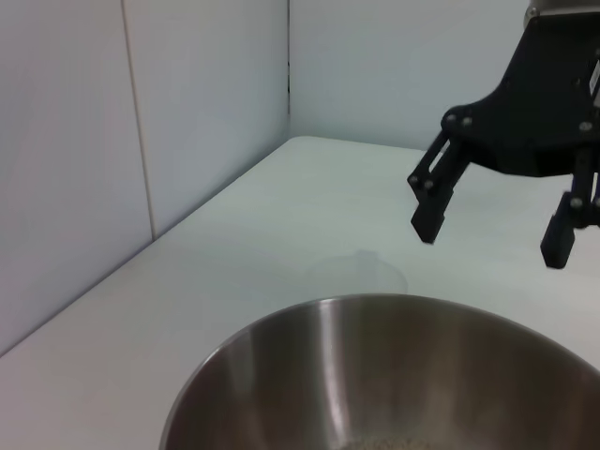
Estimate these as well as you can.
Question: What's the depth to the surface at (341, 177)?
Answer: The z-distance from the camera to the surface at (341, 177) is 751 millimetres.

Question: What's the range from the camera to the surface at (547, 416)?
Answer: From where the picture was taken, the surface at (547, 416) is about 297 millimetres away.

Question: How far is it from the surface at (341, 177) over to the surface at (531, 353)?
Answer: distance from the surface at (341, 177) to the surface at (531, 353) is roughly 470 millimetres

Question: Where along the depth axis is the surface at (112, 435), counting from the camera?
Answer: The depth at the surface at (112, 435) is 372 millimetres.

Question: How far does the surface at (334, 212) lie from the point of view of this shot?
Answer: The estimated depth of the surface at (334, 212) from the camera is 657 millimetres.

Question: Find the distance between the surface at (531, 353) and the camera.
Answer: The camera is separated from the surface at (531, 353) by 304 millimetres.

